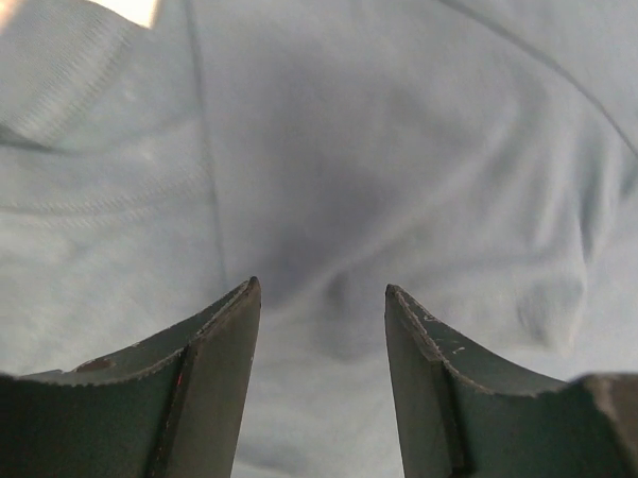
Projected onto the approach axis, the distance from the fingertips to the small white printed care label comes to 71 millimeters.
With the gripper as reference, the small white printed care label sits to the left.
